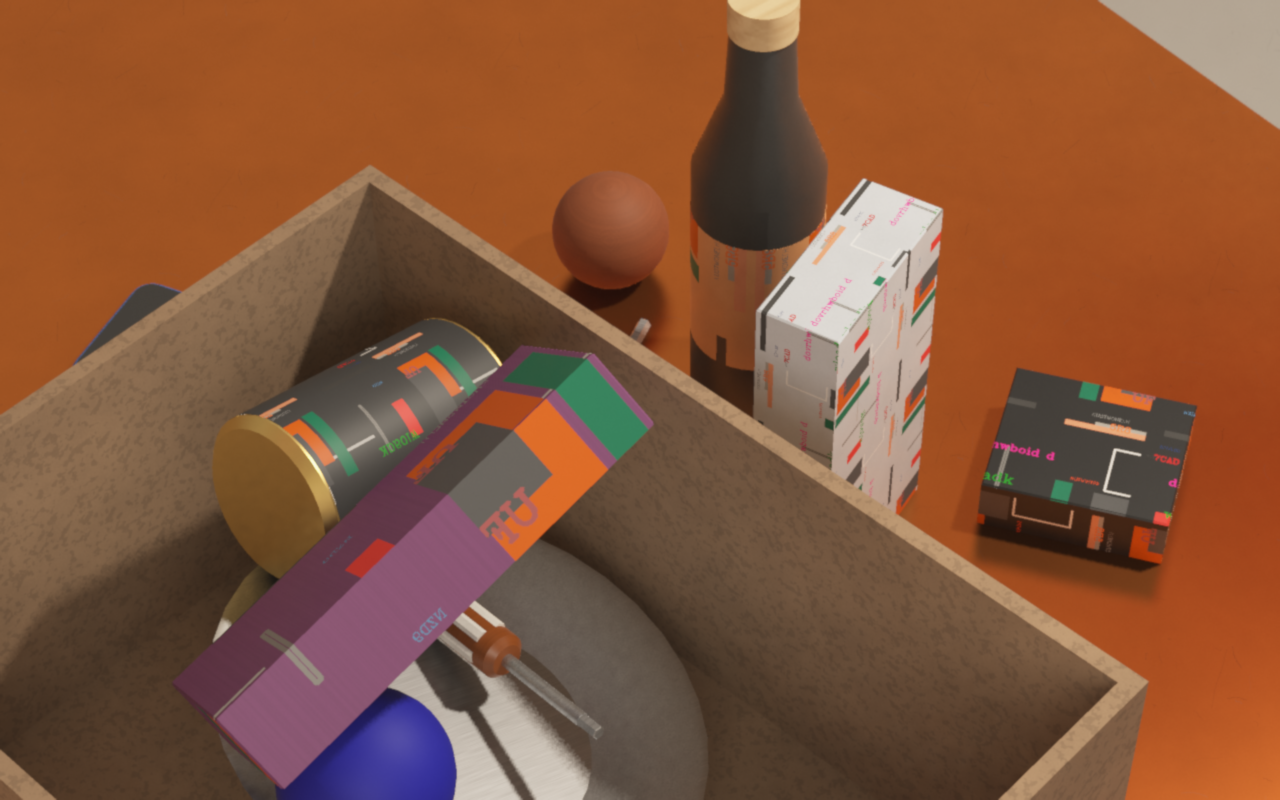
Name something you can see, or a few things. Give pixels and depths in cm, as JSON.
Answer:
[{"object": "box", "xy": [1087, 465], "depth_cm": 123.0}, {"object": "can", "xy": [339, 437], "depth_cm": 106.4}]

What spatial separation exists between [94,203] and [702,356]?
0.340m

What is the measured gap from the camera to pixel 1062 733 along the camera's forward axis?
3.322 ft

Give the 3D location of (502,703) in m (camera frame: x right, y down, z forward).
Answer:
(-0.056, 0.123, 1.119)

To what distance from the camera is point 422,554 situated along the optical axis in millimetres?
967

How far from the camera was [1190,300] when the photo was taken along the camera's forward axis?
133.9 centimetres

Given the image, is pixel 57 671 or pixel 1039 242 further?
pixel 1039 242

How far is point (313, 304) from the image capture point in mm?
1166

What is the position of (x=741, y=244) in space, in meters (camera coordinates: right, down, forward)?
(0.044, -0.067, 1.199)

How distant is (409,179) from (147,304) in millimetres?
155

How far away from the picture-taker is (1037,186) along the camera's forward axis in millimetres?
1396

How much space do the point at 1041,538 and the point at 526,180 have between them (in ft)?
1.108

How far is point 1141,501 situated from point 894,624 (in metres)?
0.208

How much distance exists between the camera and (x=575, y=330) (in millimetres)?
1100

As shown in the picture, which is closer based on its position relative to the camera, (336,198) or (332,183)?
(336,198)

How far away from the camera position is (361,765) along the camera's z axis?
98.3cm

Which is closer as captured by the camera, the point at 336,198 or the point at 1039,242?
the point at 336,198

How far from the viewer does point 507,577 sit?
115.4 cm
